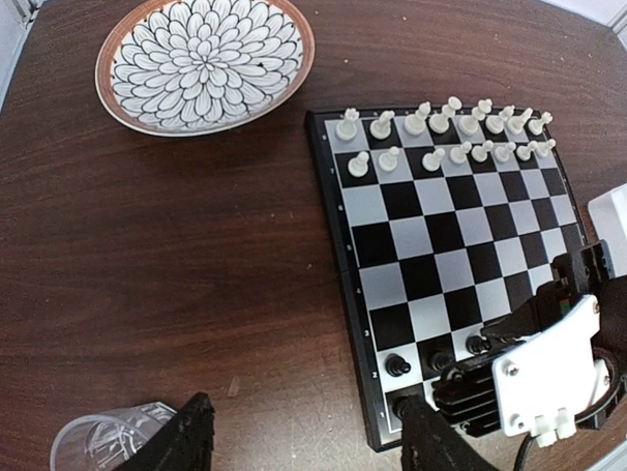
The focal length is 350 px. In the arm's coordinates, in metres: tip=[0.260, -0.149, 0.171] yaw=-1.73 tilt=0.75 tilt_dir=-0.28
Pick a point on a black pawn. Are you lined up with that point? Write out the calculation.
Black pawn: at (397, 366)
Where the gripper would land if lowered straight down: (285, 371)
Gap right in the picture ~ 0.080 m
Gap up in the picture ~ 0.003 m
Picture right, in the arm's axes = (cos(yaw), sin(yaw)) = (cos(-1.73), sin(-1.73)) = (-0.159, -0.987)
Picture up, in the arm's axes = (-sin(yaw), cos(yaw)) = (0.987, -0.159)
Move = gap right * picture right + gap up * picture up = 0.080 * (-0.159, -0.987) + 0.003 * (0.987, -0.159) = (-0.010, -0.079) m
New position = tip + move = (0.260, -0.149) + (-0.010, -0.079) = (0.250, -0.228) m
Distance to move = sqrt((-0.010)**2 + (-0.079)**2) = 0.080 m
Lined up (within 0.02 m)? 0.080 >= 0.02, so no
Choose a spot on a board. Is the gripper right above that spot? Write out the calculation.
Board: at (444, 248)
Where the gripper would land if lowered straight down: (285, 371)
Gap right in the picture ~ 0.125 m
Gap up in the picture ~ 0.093 m
Picture right, in the arm's axes = (cos(yaw), sin(yaw)) = (cos(-1.73), sin(-1.73)) = (-0.159, -0.987)
Picture up, in the arm's axes = (-sin(yaw), cos(yaw)) = (0.987, -0.159)
Move = gap right * picture right + gap up * picture up = 0.125 * (-0.159, -0.987) + 0.093 * (0.987, -0.159) = (0.072, -0.138) m
New position = tip + move = (0.260, -0.149) + (0.072, -0.138) = (0.332, -0.287) m
Distance to move = sqrt(0.072**2 + (-0.138)**2) = 0.156 m
Lined up (within 0.02 m)? 0.156 >= 0.02, so no
